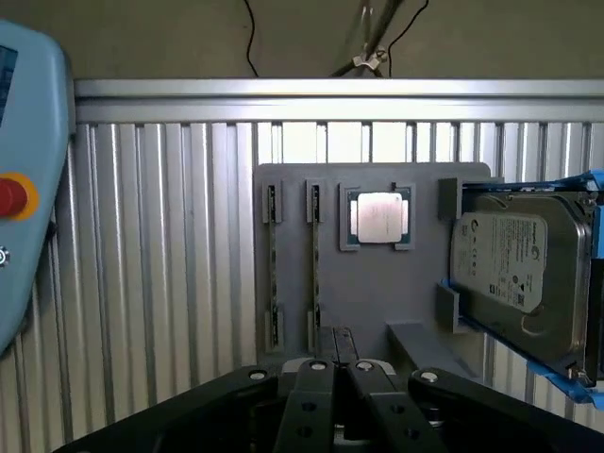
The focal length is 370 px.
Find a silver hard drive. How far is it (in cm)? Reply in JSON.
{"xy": [515, 269], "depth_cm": 23.4}
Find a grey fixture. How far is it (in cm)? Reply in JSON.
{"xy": [377, 301], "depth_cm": 33.3}
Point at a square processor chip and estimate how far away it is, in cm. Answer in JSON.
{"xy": [377, 217], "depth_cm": 31.2}
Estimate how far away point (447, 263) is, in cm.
33.2
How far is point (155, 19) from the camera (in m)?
1.115
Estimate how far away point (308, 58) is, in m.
1.125
